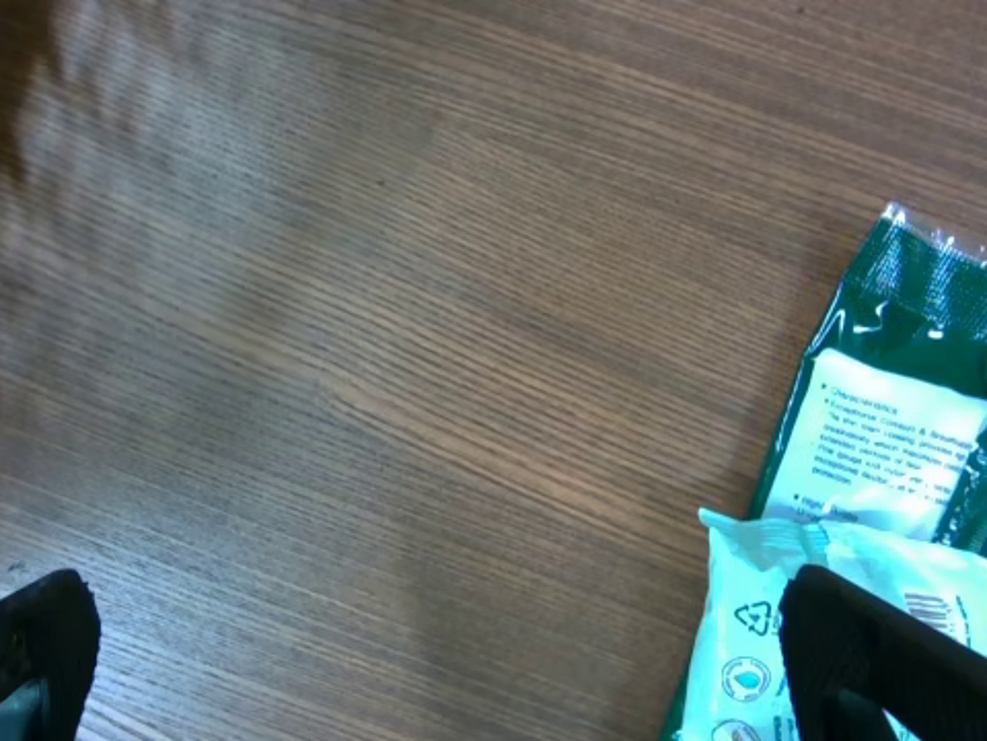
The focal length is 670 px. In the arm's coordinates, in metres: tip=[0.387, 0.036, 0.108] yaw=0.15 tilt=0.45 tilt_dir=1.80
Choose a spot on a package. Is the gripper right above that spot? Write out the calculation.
Package: at (932, 579)
Where the gripper would land: (454, 476)
Error right in the image ~ 0.134 m
Error up in the image ~ -0.022 m
Image right, in the arm's axes = (cos(yaw), sin(yaw)) = (cos(0.15), sin(0.15)) = (0.989, 0.149)
Image up, in the arm's axes = (-sin(yaw), cos(yaw)) = (-0.149, 0.989)
Move = error right * image right + error up * image up = 0.134 * (0.989, 0.149) + (-0.022) * (-0.149, 0.989) = (0.136, -0.002) m
New position = tip + move = (0.387, 0.036) + (0.136, -0.002) = (0.523, 0.034) m
Length of the move = sqrt(0.136**2 + (-0.002)**2) = 0.136 m
Lined up (within 0.02 m)? 0.136 >= 0.02, so no
